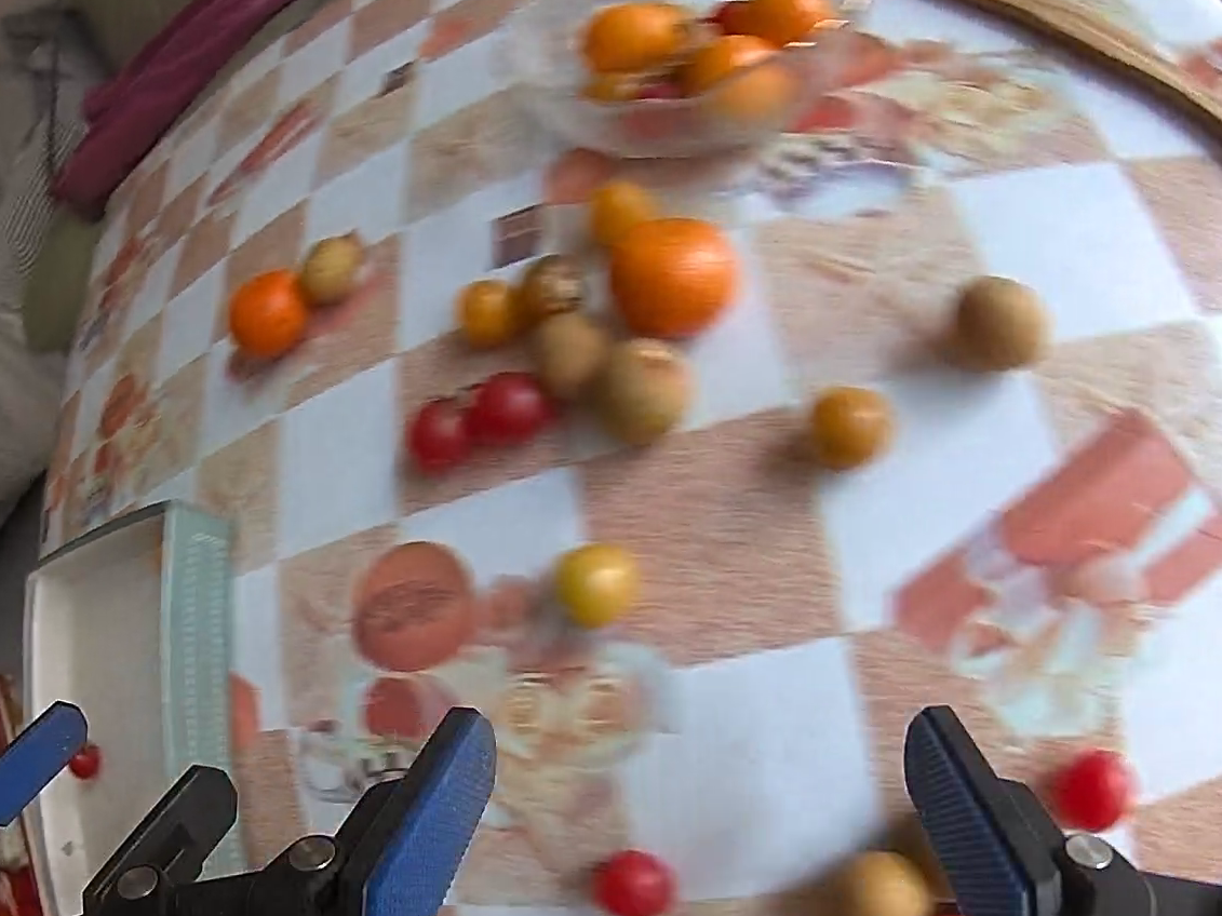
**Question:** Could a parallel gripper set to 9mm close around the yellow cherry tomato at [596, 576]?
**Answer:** No

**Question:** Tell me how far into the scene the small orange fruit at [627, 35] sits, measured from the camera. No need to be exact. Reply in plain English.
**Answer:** Close to 184mm.

